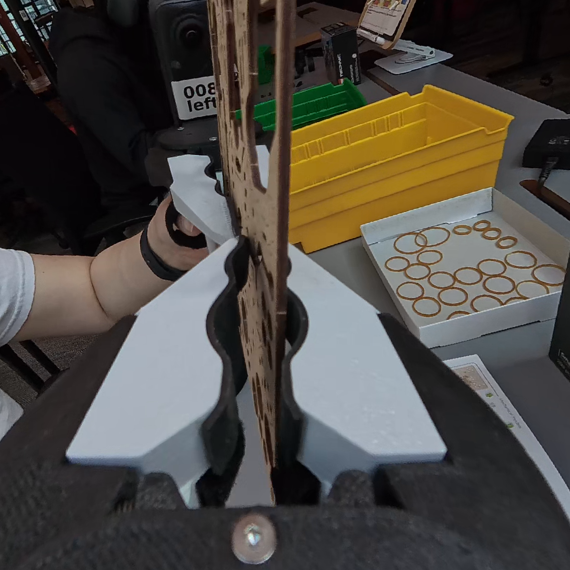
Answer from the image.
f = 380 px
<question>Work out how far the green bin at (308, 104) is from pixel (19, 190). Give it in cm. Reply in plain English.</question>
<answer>The direct distance between the green bin at (308, 104) and pixel (19, 190) works out to 223.1 centimeters.</answer>
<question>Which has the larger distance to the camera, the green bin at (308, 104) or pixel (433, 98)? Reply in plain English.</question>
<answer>Measured from the camera, the farther of the green bin at (308, 104) and pixel (433, 98) is the green bin at (308, 104).</answer>
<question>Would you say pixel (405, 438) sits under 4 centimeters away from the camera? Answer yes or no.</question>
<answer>No</answer>
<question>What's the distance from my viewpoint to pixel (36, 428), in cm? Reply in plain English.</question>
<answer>The estimated depth of pixel (36, 428) from the camera is 6.7 centimeters.</answer>
